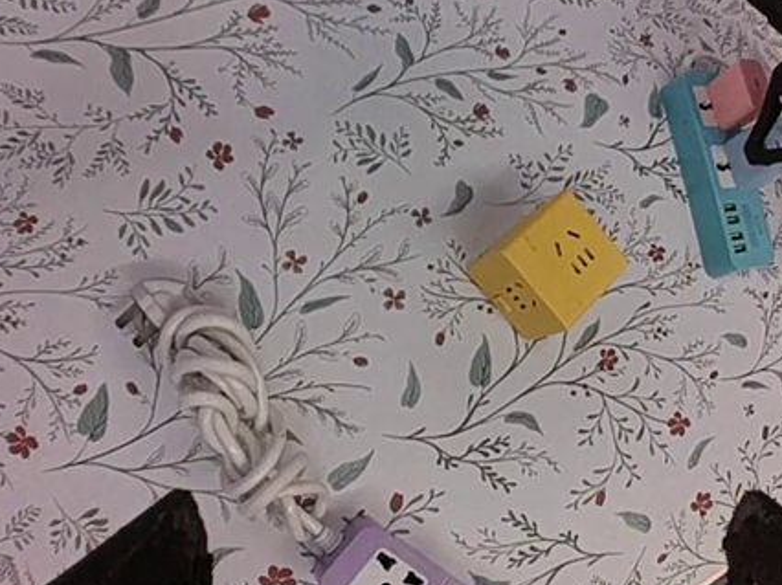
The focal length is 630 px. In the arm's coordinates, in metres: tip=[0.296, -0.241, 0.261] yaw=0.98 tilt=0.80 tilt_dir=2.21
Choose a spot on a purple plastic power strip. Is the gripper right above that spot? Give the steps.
Purple plastic power strip: pixel (379, 578)
Spot straight below the gripper: (314, 445)
Offset right in the picture ~ 0.031 m
Offset up in the picture ~ -0.070 m
Picture right, in the arm's axes = (cos(yaw), sin(yaw)) = (cos(0.98), sin(0.98)) = (0.557, 0.830)
Picture up, in the arm's axes = (-sin(yaw), cos(yaw)) = (-0.830, 0.557)
Move = offset right * picture right + offset up * picture up = 0.031 * (0.557, 0.830) + (-0.070) * (-0.830, 0.557) = (0.075, -0.013) m
New position = tip + move = (0.296, -0.241) + (0.075, -0.013) = (0.371, -0.254) m
Distance to move = sqrt(0.075**2 + (-0.013)**2) = 0.076 m
Lined up (within 0.02 m)? 0.076 >= 0.02, so no
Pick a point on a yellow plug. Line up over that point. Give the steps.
Yellow plug: pixel (557, 263)
Spot straight below the gripper: (314, 445)
Offset right in the picture ~ 0.121 m
Offset up in the picture ~ 0.102 m
Picture right, in the arm's axes = (cos(yaw), sin(yaw)) = (cos(0.98), sin(0.98)) = (0.557, 0.830)
Picture up, in the arm's axes = (-sin(yaw), cos(yaw)) = (-0.830, 0.557)
Move = offset right * picture right + offset up * picture up = 0.121 * (0.557, 0.830) + 0.102 * (-0.830, 0.557) = (-0.017, 0.157) m
New position = tip + move = (0.296, -0.241) + (-0.017, 0.157) = (0.279, -0.084) m
Distance to move = sqrt((-0.017)**2 + 0.157**2) = 0.158 m
Lined up before moving (within 0.02 m)? 0.158 >= 0.02, so no
